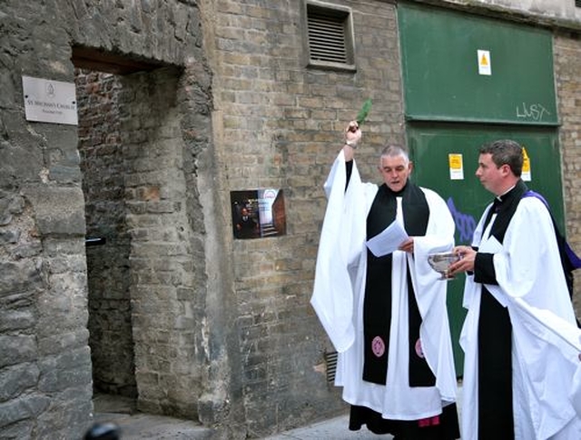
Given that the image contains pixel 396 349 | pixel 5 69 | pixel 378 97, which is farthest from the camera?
pixel 378 97

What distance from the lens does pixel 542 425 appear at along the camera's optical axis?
13.8 feet

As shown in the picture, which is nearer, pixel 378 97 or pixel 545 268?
pixel 545 268

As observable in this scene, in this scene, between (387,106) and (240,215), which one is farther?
(387,106)

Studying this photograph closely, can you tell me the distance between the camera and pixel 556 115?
29.2 feet

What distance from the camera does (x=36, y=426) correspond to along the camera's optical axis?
424 cm

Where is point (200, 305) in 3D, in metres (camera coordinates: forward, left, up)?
(5.54, 0.67, -0.63)

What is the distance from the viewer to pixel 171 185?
5738 millimetres

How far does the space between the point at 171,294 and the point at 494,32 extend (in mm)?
4794

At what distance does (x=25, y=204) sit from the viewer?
4.29 m

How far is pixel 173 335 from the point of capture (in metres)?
5.72

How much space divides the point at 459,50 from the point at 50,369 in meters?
5.37

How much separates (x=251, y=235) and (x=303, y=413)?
152 cm

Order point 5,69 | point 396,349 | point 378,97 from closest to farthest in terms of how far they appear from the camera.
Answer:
point 5,69 < point 396,349 < point 378,97

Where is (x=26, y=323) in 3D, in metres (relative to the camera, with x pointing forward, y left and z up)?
(4.24, 1.49, -0.58)

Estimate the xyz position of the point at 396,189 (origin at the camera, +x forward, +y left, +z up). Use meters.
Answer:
(5.25, -0.74, 0.21)

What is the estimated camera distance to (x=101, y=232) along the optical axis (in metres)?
6.90

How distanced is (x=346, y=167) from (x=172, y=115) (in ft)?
4.67

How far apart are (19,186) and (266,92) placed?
7.82 ft

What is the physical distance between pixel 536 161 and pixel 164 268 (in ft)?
15.9

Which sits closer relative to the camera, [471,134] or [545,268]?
[545,268]

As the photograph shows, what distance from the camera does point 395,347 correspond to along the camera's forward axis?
5.01 m

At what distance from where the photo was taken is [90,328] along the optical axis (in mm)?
7059
